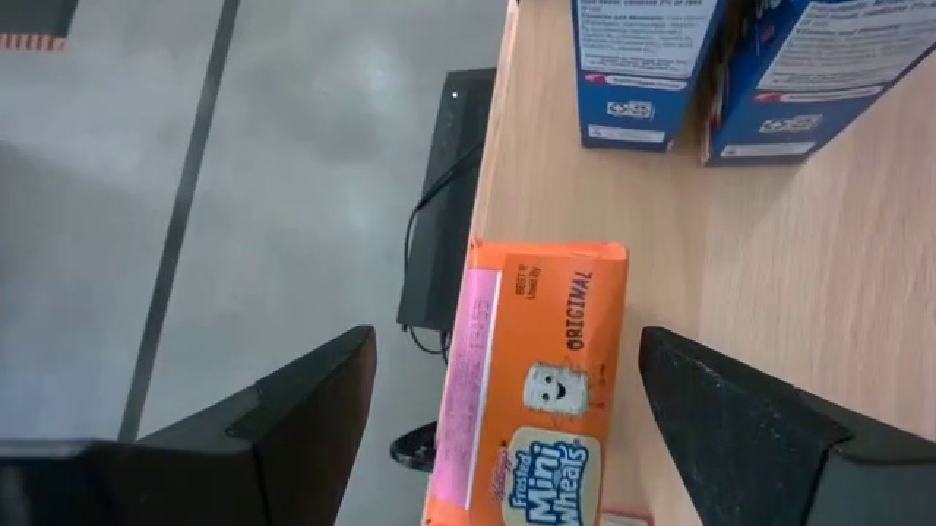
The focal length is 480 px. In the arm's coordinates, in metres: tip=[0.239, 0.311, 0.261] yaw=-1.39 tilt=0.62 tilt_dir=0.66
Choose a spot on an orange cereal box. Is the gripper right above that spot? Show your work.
Orange cereal box: at (524, 414)
Spot straight below the gripper: (514, 349)
Gap right in the image ≈ 0.004 m
Gap up in the image ≈ -0.014 m
Image right, in the arm's axes = (cos(yaw), sin(yaw)) = (cos(-1.39), sin(-1.39)) = (0.180, -0.984)
Image up, in the arm's axes = (-sin(yaw), cos(yaw)) = (0.984, 0.180)
Move = gap right * image right + gap up * image up = 0.004 * (0.180, -0.984) + (-0.014) * (0.984, 0.180) = (-0.013, -0.006) m
Target = tip + move = (0.239, 0.311) + (-0.013, -0.006) = (0.226, 0.305) m
Distance to move = sqrt((-0.013)^2 + (-0.006)^2) = 0.014 m
Lined up (within 0.02 m)? 0.014 < 0.02, so yes
